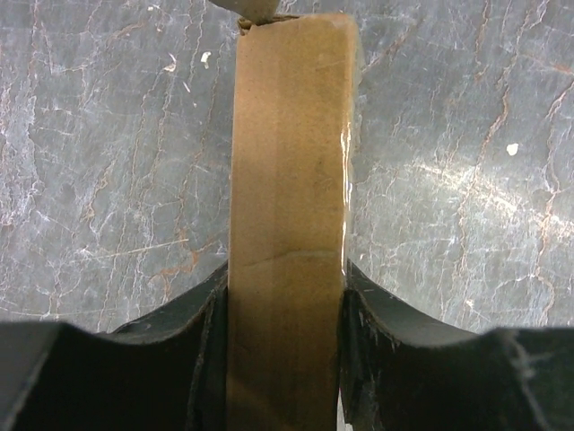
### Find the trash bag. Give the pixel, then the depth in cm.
I'd need a view that shows the trash bag, and this one doesn't.

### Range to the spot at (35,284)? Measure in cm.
In this image, the depth of the spot at (35,284) is roughly 25.8 centimetres.

